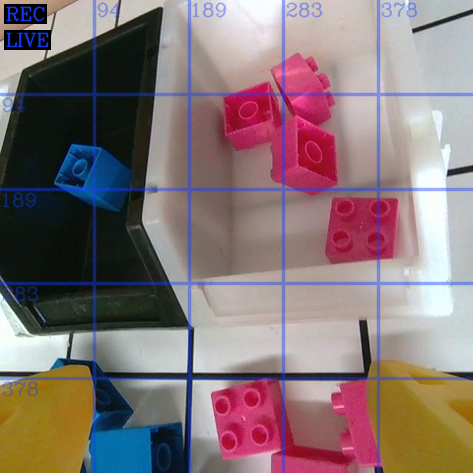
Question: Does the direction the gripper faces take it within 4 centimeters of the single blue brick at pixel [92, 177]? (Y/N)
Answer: N

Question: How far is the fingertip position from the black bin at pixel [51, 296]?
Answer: 17.8 centimeters

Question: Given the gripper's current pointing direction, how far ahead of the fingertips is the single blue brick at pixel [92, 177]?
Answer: 18.1 centimeters

